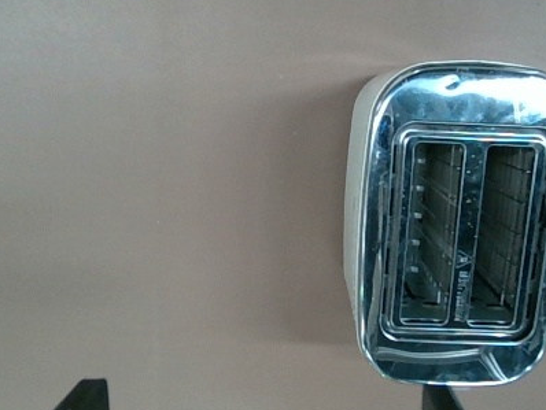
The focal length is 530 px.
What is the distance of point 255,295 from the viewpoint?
591mm

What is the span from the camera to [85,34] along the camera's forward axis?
0.545 m

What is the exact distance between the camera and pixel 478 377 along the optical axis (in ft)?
1.327

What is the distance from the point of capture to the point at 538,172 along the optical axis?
37.2cm

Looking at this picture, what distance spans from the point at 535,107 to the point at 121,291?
1.495 ft

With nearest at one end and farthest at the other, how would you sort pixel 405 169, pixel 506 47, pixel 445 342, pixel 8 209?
pixel 405 169 < pixel 445 342 < pixel 506 47 < pixel 8 209

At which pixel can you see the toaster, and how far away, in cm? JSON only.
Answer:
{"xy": [464, 229], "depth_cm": 38.6}

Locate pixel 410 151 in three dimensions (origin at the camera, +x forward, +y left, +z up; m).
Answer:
(0.375, -0.099, 0.038)

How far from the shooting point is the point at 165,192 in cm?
57.3

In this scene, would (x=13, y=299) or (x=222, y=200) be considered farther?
(x=13, y=299)

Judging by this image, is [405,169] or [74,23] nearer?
[405,169]

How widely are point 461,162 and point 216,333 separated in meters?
0.350

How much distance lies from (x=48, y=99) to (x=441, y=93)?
15.82 inches

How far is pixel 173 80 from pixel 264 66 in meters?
0.094

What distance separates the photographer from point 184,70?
54.6 centimetres

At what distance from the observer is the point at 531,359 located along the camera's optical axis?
0.400 meters

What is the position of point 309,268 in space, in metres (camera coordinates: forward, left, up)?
(0.581, -0.040, -0.069)

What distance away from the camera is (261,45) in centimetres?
53.7
